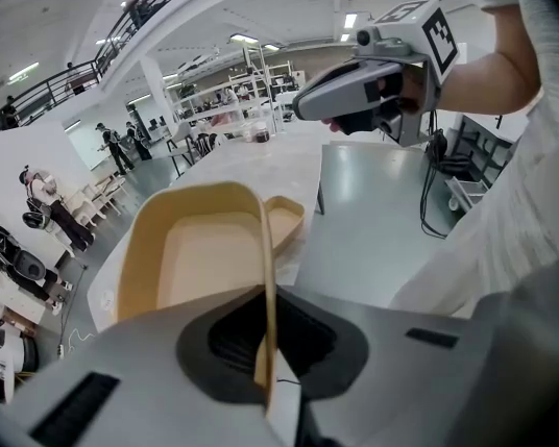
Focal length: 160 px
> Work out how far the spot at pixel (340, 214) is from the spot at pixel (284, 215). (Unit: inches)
42.2 in
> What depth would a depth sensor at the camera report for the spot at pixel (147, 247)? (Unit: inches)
4.9 in
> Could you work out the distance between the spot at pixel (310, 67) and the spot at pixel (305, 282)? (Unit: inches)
279.1 in
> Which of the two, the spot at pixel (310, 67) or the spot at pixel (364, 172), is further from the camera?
The spot at pixel (310, 67)
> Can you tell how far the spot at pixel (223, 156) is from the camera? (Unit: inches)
29.6 in
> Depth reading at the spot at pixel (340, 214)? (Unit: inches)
53.1 in
